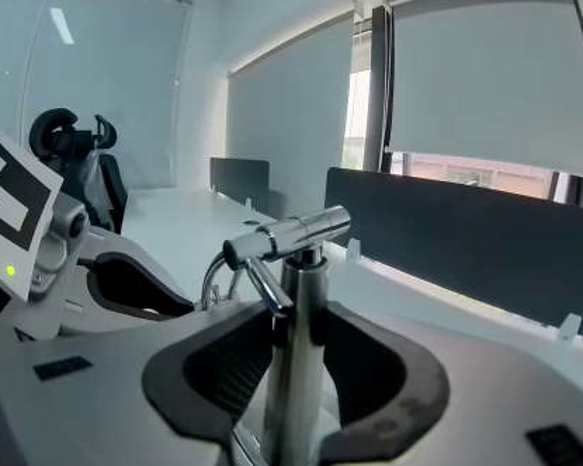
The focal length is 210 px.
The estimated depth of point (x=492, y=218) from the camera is 12.4 inches.
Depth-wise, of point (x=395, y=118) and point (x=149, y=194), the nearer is point (x=395, y=118).
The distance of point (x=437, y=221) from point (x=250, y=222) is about 26.7 inches.
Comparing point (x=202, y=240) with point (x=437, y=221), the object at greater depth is point (x=202, y=240).
